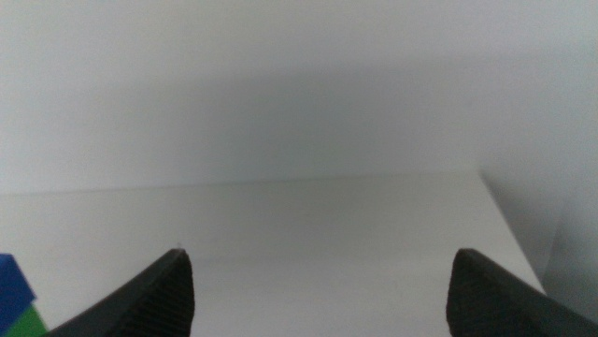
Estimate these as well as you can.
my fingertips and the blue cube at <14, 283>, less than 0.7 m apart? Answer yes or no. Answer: Yes.
